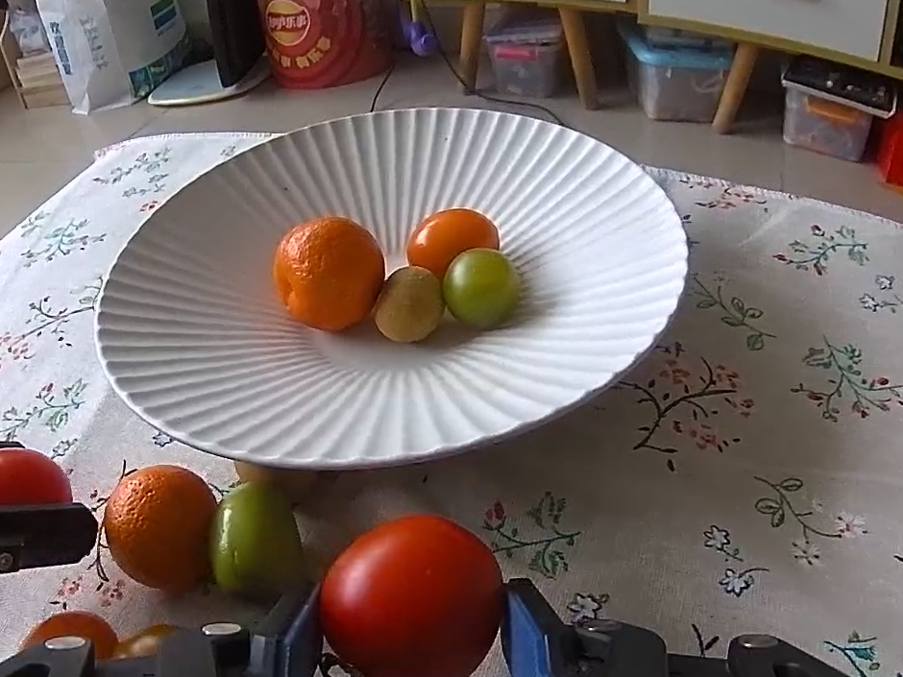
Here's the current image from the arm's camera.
Suppose the wrist-camera picture is spun 180 degrees. Of the red tomato at (413, 599) or the mandarin at (328, 265), which ends up closer to the image's bottom?
A) the red tomato B) the mandarin
B) the mandarin
If the image is revealed gradually from the bottom up, which of the mandarin at (328, 265) or the red tomato at (413, 599) appears first?
A) the red tomato B) the mandarin
A) the red tomato
Which way should I slide the crop box to centre the floral cloth at (883, 447), left or right?
A) right B) left
A) right
